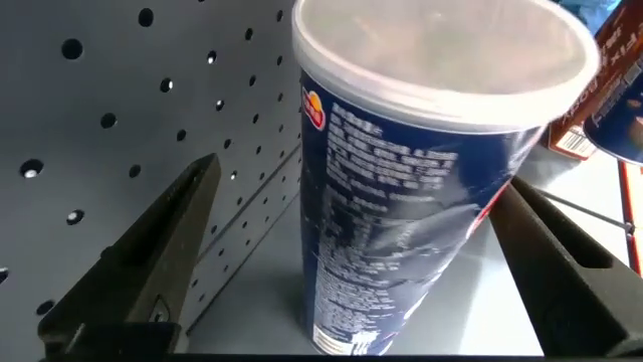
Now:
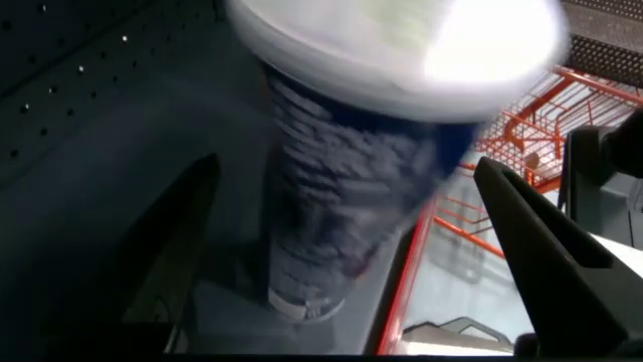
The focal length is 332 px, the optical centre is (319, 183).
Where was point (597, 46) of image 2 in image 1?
out of view
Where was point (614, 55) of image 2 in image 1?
out of view
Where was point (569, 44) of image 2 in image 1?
out of view
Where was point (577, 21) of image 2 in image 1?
out of view
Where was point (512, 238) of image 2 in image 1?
on the gripper
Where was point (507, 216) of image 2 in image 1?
on the gripper
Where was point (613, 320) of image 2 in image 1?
on the gripper
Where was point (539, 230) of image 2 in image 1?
on the gripper
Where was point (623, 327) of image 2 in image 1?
on the gripper
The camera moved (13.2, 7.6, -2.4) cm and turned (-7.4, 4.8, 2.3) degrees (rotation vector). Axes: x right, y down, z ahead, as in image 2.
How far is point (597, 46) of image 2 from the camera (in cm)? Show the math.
Match in image 1: out of view, so can't triangulate
Depth ≈ 67.0 cm
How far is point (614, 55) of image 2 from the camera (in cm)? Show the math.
Match in image 1: out of view, so can't triangulate
Depth ≈ 67.3 cm
